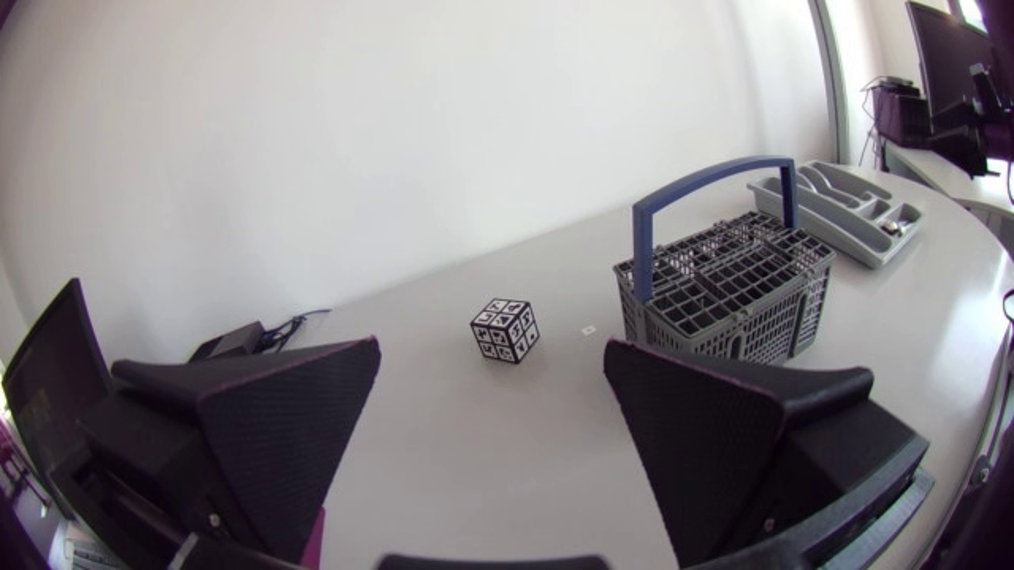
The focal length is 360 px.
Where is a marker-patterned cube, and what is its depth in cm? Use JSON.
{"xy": [504, 330], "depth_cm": 43.7}
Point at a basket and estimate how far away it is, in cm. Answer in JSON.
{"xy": [723, 300], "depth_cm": 25.6}
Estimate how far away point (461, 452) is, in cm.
34.9
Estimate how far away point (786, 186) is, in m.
0.282
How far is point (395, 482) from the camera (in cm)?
32.8
